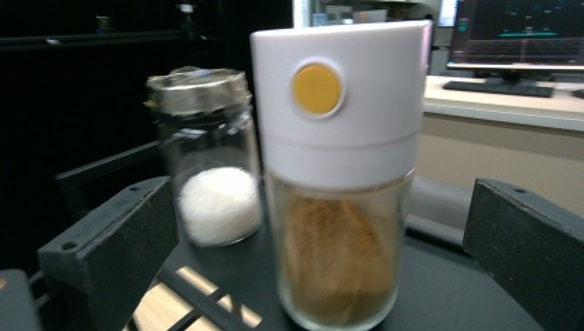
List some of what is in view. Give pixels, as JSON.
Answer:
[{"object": "white-capped jar", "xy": [340, 171]}]

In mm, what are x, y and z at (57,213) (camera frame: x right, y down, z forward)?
(-840, 171, 1064)

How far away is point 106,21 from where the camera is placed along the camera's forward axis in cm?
114.9

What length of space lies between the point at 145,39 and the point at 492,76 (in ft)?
6.31

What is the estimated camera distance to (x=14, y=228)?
3.206ft

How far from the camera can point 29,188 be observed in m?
1.00

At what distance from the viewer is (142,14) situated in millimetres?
1249

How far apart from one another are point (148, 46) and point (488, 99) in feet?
5.02

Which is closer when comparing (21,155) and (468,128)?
(21,155)

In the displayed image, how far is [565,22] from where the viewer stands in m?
1.55

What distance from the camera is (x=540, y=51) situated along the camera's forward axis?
164.6 centimetres

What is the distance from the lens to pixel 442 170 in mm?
1521

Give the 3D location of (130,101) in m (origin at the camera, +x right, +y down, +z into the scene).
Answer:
(-0.671, -0.265, 1.240)

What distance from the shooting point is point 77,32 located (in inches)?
42.64

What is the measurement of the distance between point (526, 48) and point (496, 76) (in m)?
0.19

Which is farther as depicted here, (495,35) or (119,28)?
(495,35)

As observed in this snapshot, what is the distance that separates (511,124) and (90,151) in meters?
1.71
